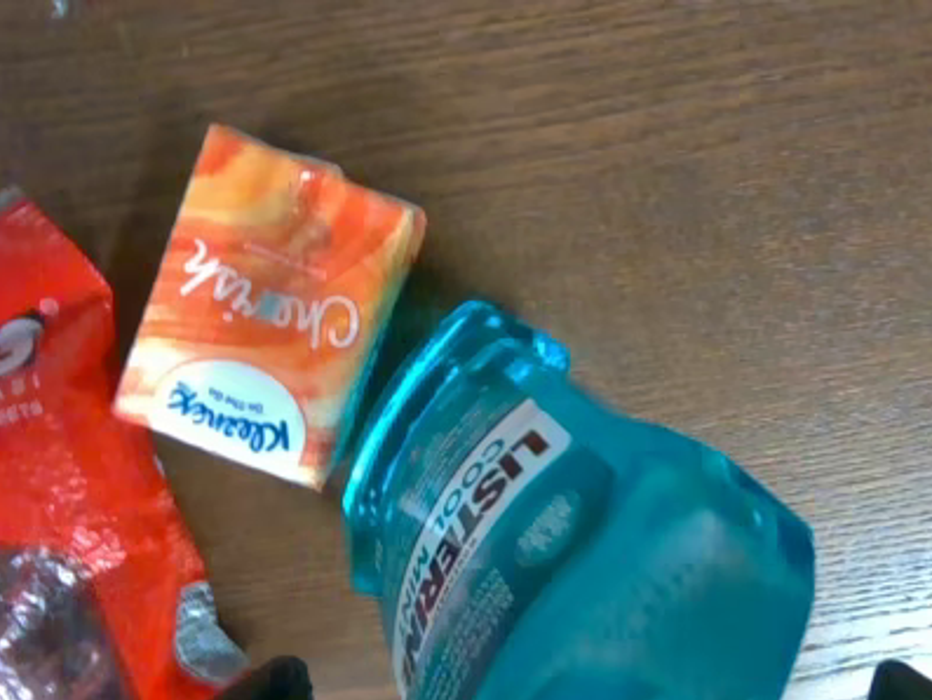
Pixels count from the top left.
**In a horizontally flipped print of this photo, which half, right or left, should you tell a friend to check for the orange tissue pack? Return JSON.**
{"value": "right"}

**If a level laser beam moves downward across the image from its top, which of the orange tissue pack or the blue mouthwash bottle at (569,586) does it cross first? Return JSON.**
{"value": "the orange tissue pack"}

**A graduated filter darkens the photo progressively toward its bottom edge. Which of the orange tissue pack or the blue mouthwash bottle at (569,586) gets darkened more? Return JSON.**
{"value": "the blue mouthwash bottle"}

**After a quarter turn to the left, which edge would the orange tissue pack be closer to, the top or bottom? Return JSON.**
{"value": "bottom"}

